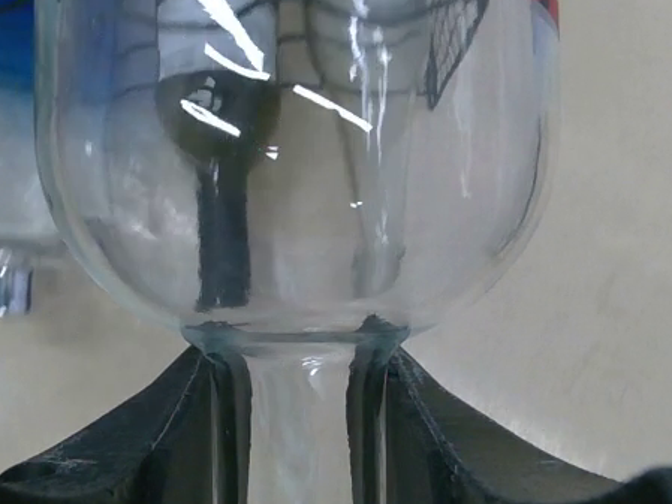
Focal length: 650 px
Range to the spot at pixel (101, 311)?
A) 720 mm
B) 187 mm
C) 367 mm
C) 367 mm
how far away is the spot at pixel (437, 356) from the camera in this shot
A) 1270 mm
B) 687 mm
C) 372 mm
C) 372 mm
how about the spot at pixel (303, 237), is it farther than 40 mm from the camera
A) Yes
B) No
A) Yes
In terms of depth, which comes first from the camera: the spot at pixel (629, 461) or the spot at pixel (470, 479)?
A) the spot at pixel (629, 461)
B) the spot at pixel (470, 479)
B) the spot at pixel (470, 479)
Tell which is farther away: the spot at pixel (523, 362) or the spot at pixel (273, 240).
A) the spot at pixel (523, 362)
B) the spot at pixel (273, 240)
A) the spot at pixel (523, 362)
Q: distance between the spot at pixel (523, 362) and the spot at pixel (303, 237)?
A) 309 mm
B) 151 mm
A) 309 mm
Distance of the spot at pixel (437, 356) relative to the spot at pixel (101, 311)?
A) 369 mm
B) 103 mm
C) 195 mm
C) 195 mm
